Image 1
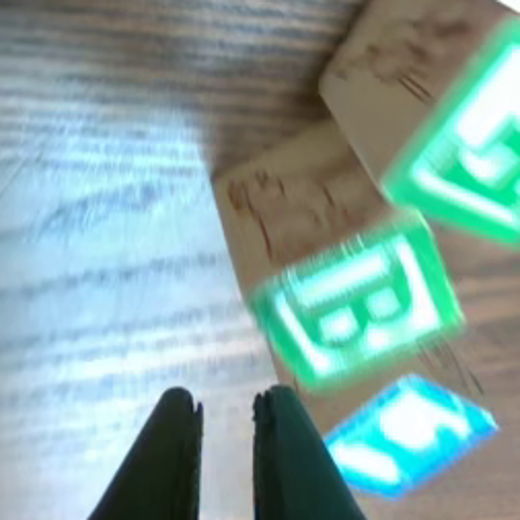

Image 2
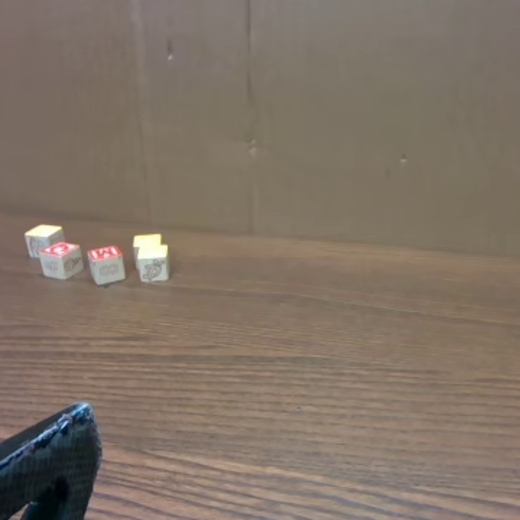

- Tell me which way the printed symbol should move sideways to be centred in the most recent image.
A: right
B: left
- A
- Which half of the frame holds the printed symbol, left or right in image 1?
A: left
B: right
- B
